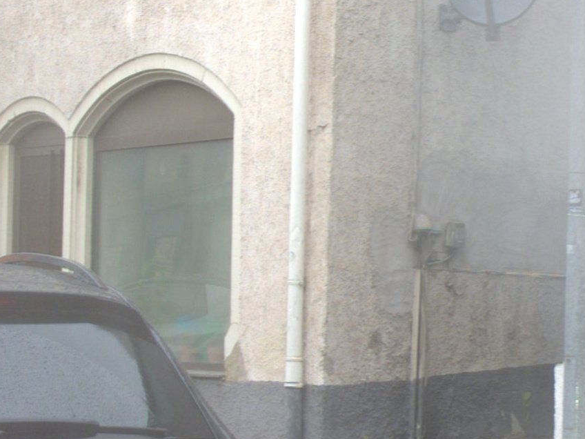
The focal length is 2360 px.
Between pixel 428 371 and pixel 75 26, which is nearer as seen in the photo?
pixel 428 371

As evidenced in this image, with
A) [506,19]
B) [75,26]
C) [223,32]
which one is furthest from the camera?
[75,26]

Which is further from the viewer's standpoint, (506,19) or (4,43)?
(4,43)

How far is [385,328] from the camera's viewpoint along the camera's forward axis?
15741 millimetres

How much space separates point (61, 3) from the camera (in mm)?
18694

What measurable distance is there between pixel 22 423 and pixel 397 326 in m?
10.6

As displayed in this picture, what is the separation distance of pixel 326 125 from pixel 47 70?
3.97 meters

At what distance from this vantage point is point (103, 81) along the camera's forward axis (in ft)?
59.5

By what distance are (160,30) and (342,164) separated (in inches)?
101

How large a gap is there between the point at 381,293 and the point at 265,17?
2114 millimetres

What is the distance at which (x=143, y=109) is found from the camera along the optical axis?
1800 cm

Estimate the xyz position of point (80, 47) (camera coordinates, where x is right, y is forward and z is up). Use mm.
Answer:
(-1649, 18493, 1329)

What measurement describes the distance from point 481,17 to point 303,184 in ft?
5.33

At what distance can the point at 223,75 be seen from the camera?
16.8 m

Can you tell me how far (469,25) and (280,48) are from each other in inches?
51.5

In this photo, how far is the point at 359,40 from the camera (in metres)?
15.6

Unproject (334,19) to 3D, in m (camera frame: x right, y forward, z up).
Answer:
(0.28, 15.65, 1.31)

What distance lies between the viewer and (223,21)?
1681 cm

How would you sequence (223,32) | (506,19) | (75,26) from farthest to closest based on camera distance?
(75,26), (223,32), (506,19)

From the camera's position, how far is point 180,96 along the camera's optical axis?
17438 millimetres

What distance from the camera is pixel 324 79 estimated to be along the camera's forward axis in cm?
1566

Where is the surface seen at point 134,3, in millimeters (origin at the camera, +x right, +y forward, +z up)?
(-1173, 17743, 1604)

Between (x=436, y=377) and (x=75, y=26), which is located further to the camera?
(x=75, y=26)
